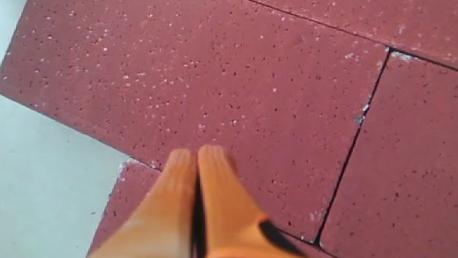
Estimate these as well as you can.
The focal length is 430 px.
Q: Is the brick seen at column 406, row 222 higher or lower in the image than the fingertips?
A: lower
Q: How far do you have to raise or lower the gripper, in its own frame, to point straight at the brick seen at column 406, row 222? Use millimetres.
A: down: 89 mm
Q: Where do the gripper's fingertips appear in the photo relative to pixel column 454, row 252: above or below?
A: above
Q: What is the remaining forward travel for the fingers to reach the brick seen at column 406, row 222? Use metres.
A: 0.089 m
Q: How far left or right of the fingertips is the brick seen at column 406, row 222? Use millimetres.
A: right: 111 mm
